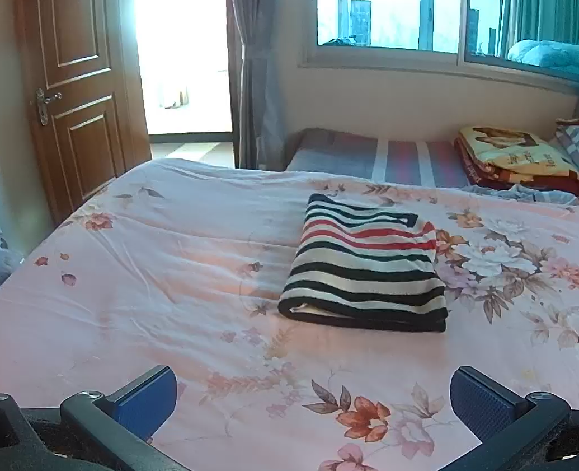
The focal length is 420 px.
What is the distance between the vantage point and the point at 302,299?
54.5 centimetres

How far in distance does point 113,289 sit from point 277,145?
69.88 inches

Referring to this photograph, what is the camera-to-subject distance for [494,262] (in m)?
0.625

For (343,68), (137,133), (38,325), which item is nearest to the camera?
(38,325)

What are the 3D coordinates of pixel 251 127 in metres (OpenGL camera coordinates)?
(-0.209, 0.583, -2.212)

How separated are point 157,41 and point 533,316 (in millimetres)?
3631

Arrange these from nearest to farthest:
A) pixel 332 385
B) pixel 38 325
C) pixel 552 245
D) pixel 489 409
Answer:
pixel 489 409 < pixel 332 385 < pixel 38 325 < pixel 552 245

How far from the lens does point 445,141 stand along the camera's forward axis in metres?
2.104

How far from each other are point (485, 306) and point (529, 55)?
95.78 inches

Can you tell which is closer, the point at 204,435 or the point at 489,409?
the point at 489,409

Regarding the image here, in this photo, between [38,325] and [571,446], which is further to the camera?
[38,325]

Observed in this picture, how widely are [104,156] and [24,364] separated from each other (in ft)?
6.821

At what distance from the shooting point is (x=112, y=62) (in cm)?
220.6

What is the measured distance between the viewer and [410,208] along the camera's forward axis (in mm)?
790

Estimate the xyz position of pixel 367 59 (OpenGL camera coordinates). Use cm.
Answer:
(40.3, 94.6, -207.0)

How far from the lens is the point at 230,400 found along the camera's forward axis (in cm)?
40.8

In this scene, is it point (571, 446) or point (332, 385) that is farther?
point (332, 385)

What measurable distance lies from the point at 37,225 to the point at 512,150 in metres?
2.325

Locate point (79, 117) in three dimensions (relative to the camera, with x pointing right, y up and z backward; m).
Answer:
(-1.142, 0.656, -2.004)

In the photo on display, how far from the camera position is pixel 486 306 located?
1.739ft

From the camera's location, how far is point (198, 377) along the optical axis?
0.436 metres

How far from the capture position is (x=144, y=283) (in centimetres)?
58.6

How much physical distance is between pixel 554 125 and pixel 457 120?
56.9 centimetres
